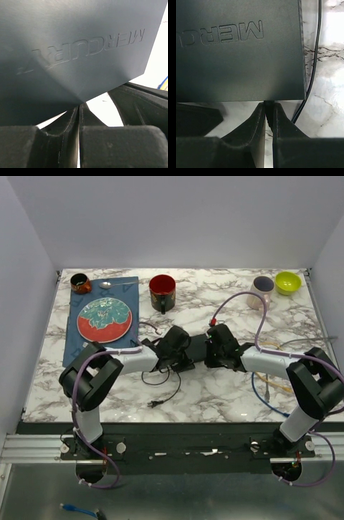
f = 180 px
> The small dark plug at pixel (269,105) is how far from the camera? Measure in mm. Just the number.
136
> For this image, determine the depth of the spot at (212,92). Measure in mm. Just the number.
136
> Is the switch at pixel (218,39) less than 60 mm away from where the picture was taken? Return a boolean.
False
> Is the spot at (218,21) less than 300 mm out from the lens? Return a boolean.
True
